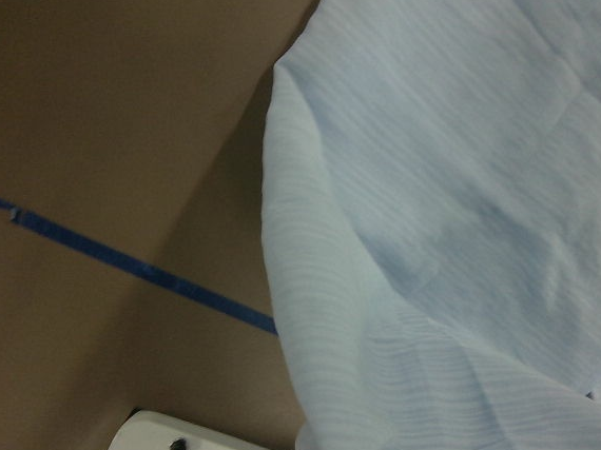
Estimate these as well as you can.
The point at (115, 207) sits 28.4 cm from the camera.
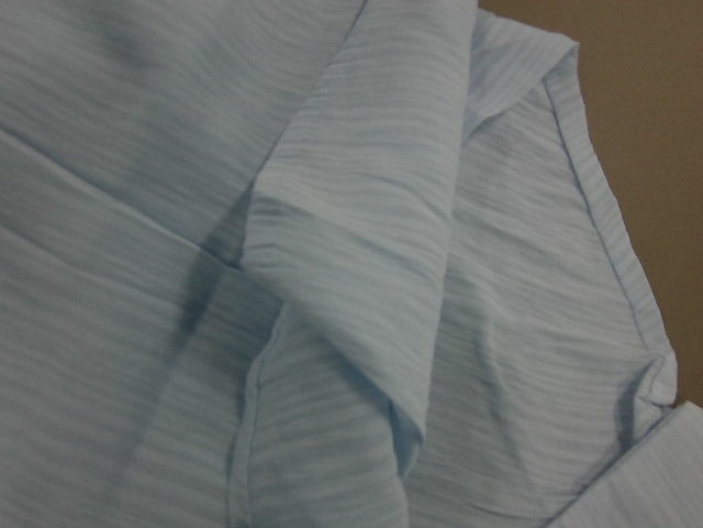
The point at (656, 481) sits 18.2 cm from the camera.
